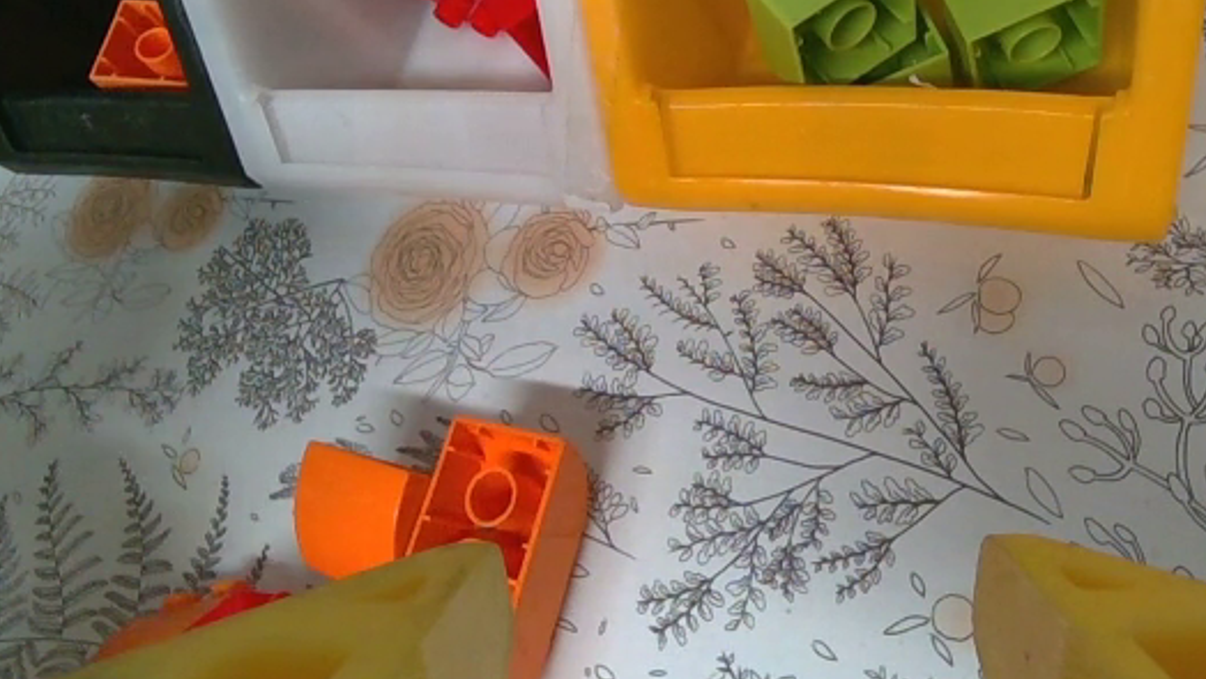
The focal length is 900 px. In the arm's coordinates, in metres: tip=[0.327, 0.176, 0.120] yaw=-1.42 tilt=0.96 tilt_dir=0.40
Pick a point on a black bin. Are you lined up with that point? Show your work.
Black bin: at (81, 127)
Spot straight below the gripper: (912, 640)
Error right in the picture ~ -0.239 m
Error up in the picture ~ 0.153 m
Picture right, in the arm's axes = (cos(yaw), sin(yaw)) = (cos(-1.42), sin(-1.42)) = (0.150, -0.989)
Picture up, in the arm's axes = (-sin(yaw), cos(yaw)) = (0.989, 0.150)
Move = error right * picture right + error up * picture up = -0.239 * (0.150, -0.989) + 0.153 * (0.989, 0.150) = (0.115, 0.259) m
Target = tip + move = (0.327, 0.176) + (0.115, 0.259) = (0.442, 0.435) m
Distance to move = sqrt(0.115**2 + 0.259**2) = 0.283 m
Lined up (within 0.02 m)? 0.283 >= 0.02, so no
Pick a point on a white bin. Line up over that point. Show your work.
White bin: at (406, 127)
Spot straight below the gripper: (912, 640)
Error right in the picture ~ -0.109 m
Error up in the picture ~ 0.122 m
Picture right, in the arm's axes = (cos(yaw), sin(yaw)) = (cos(-1.42), sin(-1.42)) = (0.150, -0.989)
Picture up, in the arm's axes = (-sin(yaw), cos(yaw)) = (0.989, 0.150)
Move = error right * picture right + error up * picture up = -0.109 * (0.150, -0.989) + 0.122 * (0.989, 0.150) = (0.104, 0.126) m
Target = tip + move = (0.327, 0.176) + (0.104, 0.126) = (0.431, 0.302) m
Distance to move = sqrt(0.104**2 + 0.126**2) = 0.163 m
Lined up before the move (within 0.02 m)? 0.163 >= 0.02, so no
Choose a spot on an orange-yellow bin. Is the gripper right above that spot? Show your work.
Orange-yellow bin: at (887, 148)
Spot straight below the gripper: (912, 640)
Error right in the picture ~ 0.012 m, ignoring height (the point only appears left of the landing spot because of the viewpoint)
Error up in the picture ~ 0.089 m
Picture right, in the arm's axes = (cos(yaw), sin(yaw)) = (cos(-1.42), sin(-1.42)) = (0.150, -0.989)
Picture up, in the arm's axes = (-sin(yaw), cos(yaw)) = (0.989, 0.150)
Move = error right * picture right + error up * picture up = 0.012 * (0.150, -0.989) + 0.089 * (0.989, 0.150) = (0.090, 0.001) m
Target = tip + move = (0.327, 0.176) + (0.090, 0.001) = (0.417, 0.177) m
Distance to move = sqrt(0.090**2 + 0.001**2) = 0.090 m
Lined up (within 0.02 m)? 0.090 >= 0.02, so no
